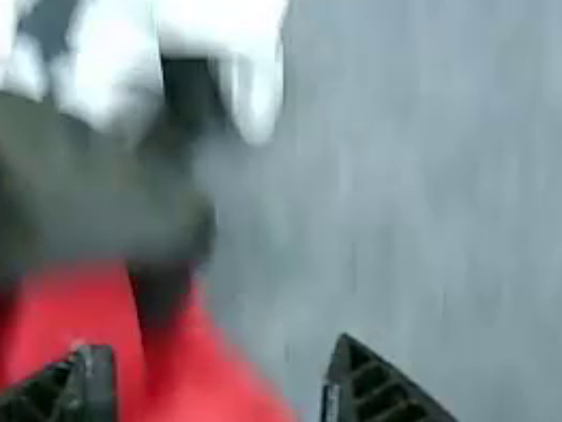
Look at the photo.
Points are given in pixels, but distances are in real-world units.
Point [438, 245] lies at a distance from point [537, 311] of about 3.6 cm.
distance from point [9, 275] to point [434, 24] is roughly 17.3 cm
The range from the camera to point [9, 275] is 20.9 cm.
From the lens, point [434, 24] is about 32.3 cm away.
